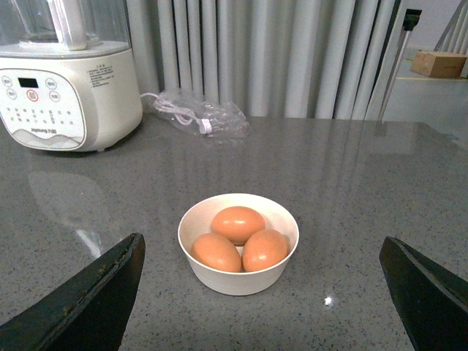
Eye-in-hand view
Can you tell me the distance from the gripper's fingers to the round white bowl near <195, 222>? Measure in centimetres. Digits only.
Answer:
22.2
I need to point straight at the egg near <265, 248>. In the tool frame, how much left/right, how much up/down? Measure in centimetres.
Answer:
right 2.0 and down 11.8
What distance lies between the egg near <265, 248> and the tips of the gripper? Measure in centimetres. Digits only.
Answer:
17.0
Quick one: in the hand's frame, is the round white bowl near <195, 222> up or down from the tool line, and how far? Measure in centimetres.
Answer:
down 12.9
